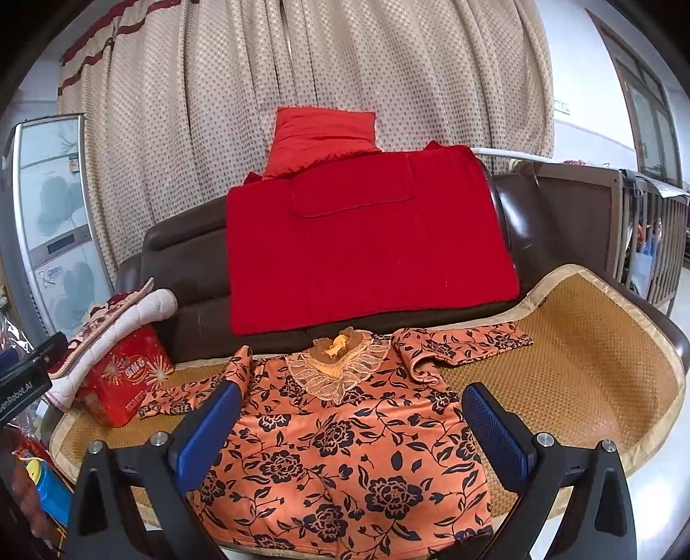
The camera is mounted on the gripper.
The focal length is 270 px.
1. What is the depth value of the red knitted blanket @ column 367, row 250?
Its depth is about 74.4 centimeters.
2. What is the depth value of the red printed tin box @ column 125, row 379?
Its depth is about 49.3 centimeters.
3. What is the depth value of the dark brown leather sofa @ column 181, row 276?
Its depth is about 81.5 centimeters.
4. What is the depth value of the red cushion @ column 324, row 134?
Its depth is about 85.4 centimeters.
